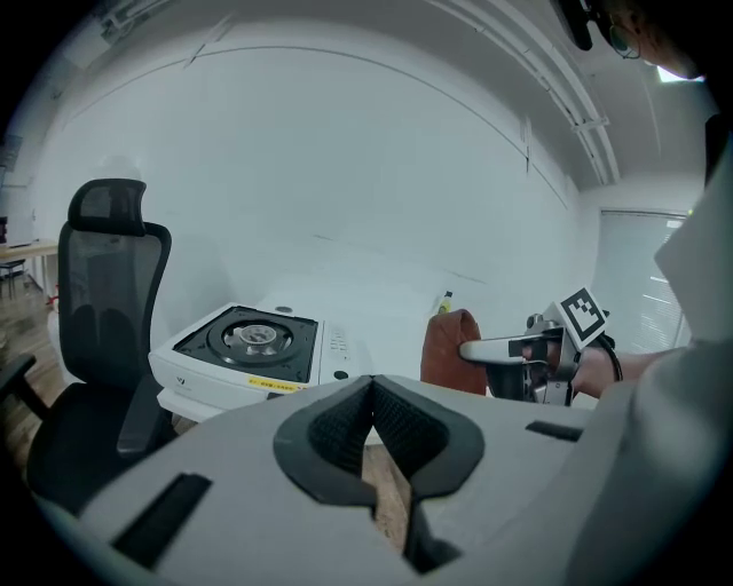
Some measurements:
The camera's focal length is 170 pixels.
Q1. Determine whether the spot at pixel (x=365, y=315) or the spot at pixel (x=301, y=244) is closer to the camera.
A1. spot at pixel (x=301, y=244)

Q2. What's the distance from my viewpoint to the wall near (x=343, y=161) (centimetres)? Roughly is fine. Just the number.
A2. 66

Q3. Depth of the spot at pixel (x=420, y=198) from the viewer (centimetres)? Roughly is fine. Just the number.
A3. 77

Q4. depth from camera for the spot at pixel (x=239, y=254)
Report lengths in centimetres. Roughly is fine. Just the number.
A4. 66

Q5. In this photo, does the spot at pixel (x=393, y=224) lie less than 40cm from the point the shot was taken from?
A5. No

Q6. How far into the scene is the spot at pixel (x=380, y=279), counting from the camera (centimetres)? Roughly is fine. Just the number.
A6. 82

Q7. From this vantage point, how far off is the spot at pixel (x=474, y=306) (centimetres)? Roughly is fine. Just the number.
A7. 99

